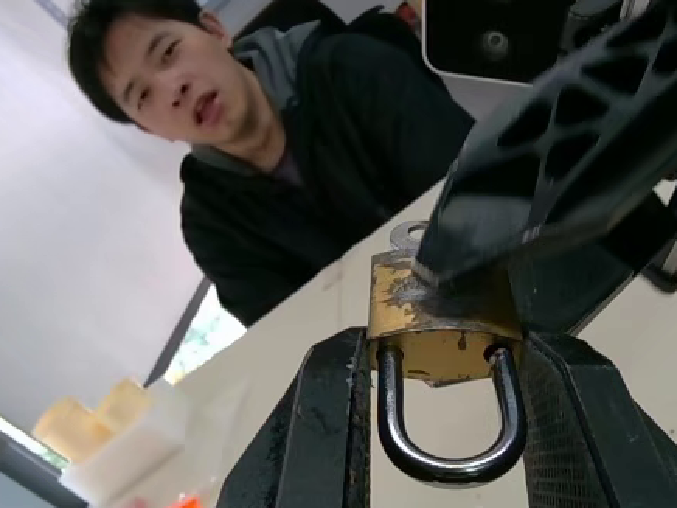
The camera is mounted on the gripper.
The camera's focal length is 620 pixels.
Q1. So how far away from us is the dark jacket @ [306, 157] in this picture? Not visible? Then just say not visible.
A1. 88.7 cm.

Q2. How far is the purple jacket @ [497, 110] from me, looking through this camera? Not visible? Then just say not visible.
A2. not visible

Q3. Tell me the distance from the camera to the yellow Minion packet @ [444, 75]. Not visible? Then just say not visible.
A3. not visible

